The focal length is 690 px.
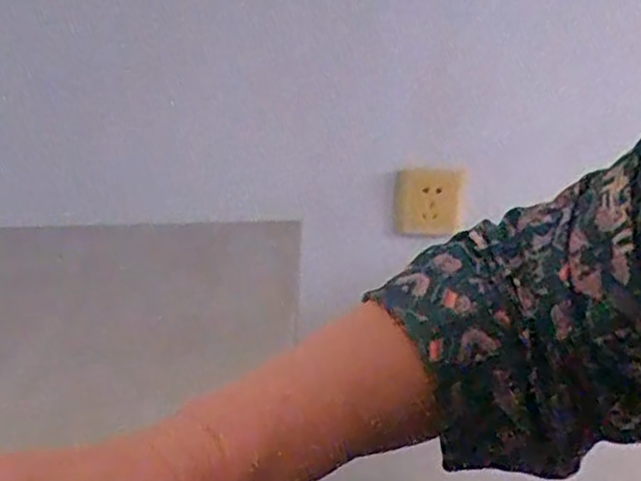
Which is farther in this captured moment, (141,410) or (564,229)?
(141,410)

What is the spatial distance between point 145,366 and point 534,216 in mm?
551

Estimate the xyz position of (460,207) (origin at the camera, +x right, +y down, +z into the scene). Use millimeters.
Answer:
(182, -43, 888)

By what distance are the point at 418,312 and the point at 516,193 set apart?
0.621 m

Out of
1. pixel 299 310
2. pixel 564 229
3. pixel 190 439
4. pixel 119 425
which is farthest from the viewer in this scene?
pixel 299 310

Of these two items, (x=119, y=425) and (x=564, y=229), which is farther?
(x=119, y=425)

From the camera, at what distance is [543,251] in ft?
1.104

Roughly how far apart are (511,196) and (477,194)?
55 mm

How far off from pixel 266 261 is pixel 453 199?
0.859 feet

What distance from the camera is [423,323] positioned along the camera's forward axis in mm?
331

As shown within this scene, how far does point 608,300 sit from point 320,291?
1.946ft

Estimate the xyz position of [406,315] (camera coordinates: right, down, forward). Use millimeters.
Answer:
(42, 36, 333)

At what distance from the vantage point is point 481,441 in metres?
0.363

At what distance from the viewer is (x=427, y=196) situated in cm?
86.3

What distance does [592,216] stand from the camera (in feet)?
1.039

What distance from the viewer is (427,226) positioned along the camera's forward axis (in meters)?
0.888

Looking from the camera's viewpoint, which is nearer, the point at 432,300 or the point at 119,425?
the point at 432,300

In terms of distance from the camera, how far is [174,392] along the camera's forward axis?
2.739 feet

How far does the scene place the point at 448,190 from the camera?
86.8cm

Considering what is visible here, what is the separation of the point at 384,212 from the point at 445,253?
0.480m

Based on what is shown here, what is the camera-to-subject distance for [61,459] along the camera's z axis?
24.8cm

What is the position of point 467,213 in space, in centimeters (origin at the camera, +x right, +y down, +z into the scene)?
(19.2, -3.5, 89.5)

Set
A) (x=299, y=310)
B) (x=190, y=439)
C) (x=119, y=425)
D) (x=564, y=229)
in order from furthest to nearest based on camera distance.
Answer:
1. (x=299, y=310)
2. (x=119, y=425)
3. (x=564, y=229)
4. (x=190, y=439)
